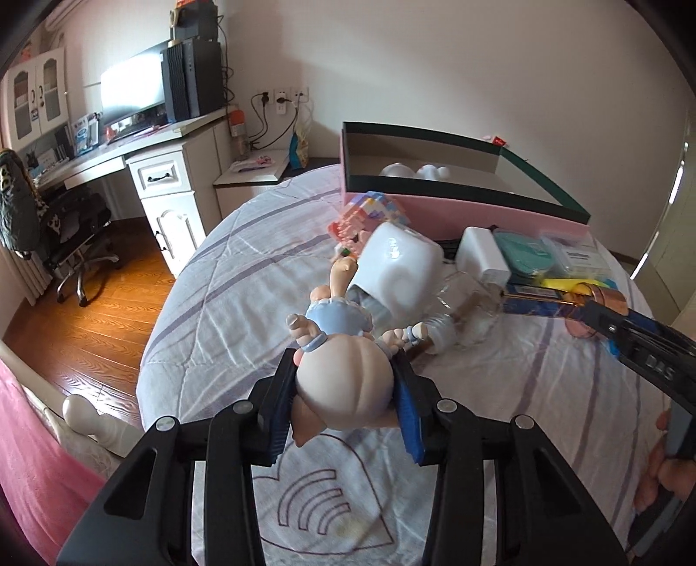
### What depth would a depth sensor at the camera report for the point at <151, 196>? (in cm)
Approx. 85.1 centimetres

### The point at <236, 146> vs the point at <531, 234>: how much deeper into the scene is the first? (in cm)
Approx. 89.3 centimetres

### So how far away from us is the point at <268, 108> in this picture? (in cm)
Approx. 107.5 centimetres

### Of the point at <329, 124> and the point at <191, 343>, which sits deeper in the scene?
The point at <329, 124>

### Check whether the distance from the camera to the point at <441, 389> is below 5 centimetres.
No

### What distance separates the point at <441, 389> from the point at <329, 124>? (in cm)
Approx. 134.9 centimetres

